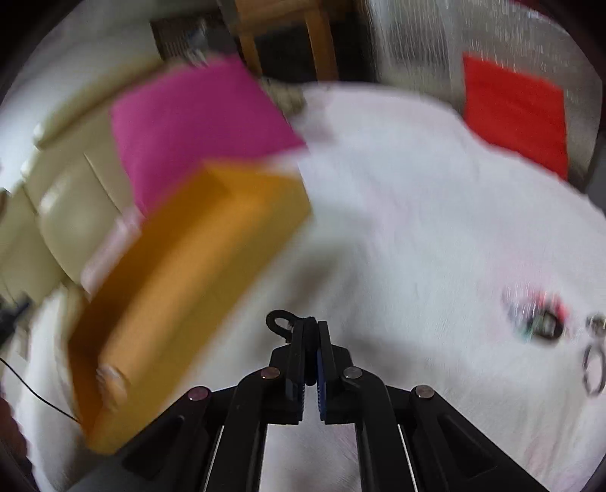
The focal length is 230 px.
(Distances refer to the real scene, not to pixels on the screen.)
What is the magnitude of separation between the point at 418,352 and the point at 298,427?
10.7 cm

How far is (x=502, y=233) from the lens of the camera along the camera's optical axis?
0.678 ft

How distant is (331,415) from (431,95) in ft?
3.45

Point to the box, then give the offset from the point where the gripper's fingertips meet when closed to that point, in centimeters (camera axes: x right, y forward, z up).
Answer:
(182, 279), offset (-15.4, 12.8, 2.0)

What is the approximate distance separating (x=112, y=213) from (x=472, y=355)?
67.4 centimetres

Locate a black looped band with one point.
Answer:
(278,322)

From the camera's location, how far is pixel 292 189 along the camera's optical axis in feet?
0.69

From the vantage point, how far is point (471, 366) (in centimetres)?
13.8

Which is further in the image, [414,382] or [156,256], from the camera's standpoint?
[156,256]

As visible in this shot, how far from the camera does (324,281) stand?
21.5 cm

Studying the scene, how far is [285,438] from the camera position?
0.14 meters

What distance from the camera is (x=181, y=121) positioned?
34.6 cm

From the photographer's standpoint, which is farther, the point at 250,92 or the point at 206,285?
the point at 250,92

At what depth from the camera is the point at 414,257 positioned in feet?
0.71

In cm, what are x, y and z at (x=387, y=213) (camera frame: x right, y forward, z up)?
(9.6, 26.1, 6.2)

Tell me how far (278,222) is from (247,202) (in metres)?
0.14

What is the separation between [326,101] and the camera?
0.49 meters

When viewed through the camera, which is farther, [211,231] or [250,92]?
[250,92]

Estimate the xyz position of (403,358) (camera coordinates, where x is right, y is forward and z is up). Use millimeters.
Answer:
(73, 157, -71)
